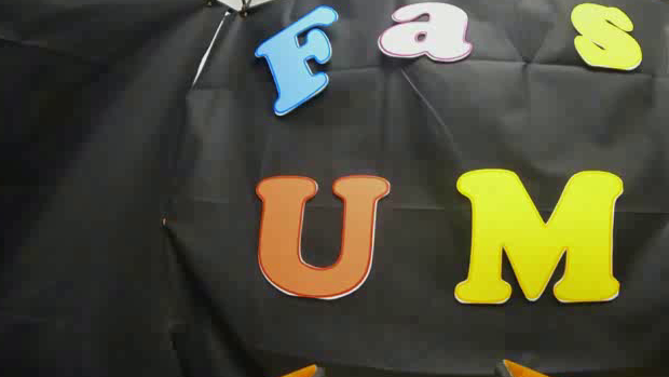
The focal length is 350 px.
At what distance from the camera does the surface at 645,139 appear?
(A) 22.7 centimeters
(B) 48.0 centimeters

(B)

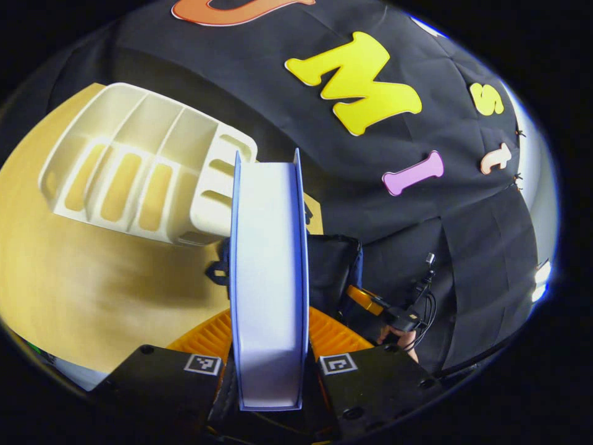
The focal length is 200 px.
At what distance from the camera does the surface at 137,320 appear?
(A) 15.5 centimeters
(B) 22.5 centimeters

(B)

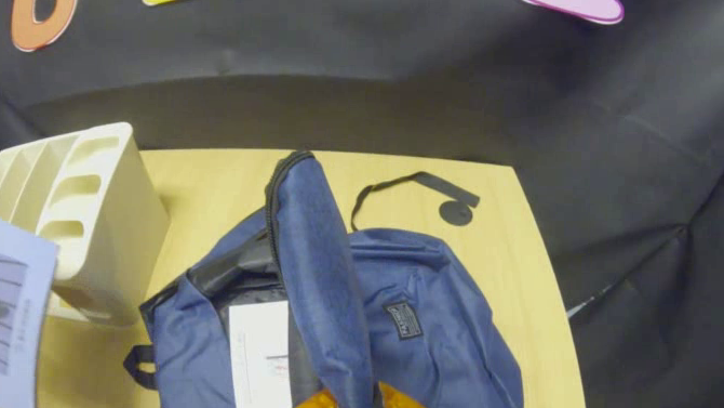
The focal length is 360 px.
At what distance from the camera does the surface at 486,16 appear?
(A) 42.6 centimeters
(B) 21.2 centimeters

(A)

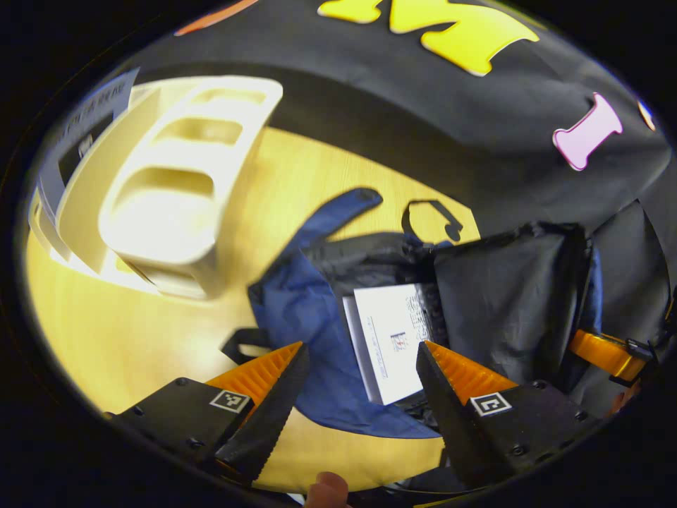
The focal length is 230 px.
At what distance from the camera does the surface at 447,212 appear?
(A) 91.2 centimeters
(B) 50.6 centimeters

(B)

